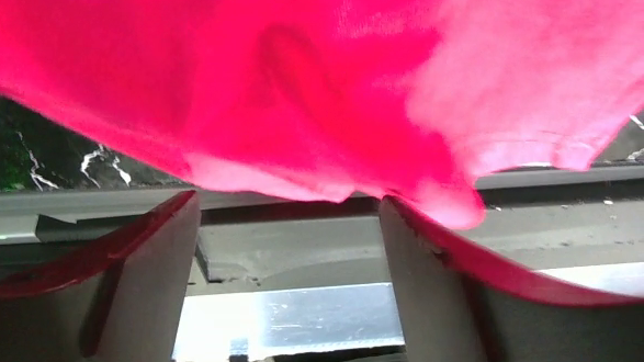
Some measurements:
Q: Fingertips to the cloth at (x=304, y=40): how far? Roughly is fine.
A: The fingertips are 6 cm from the cloth at (x=304, y=40).
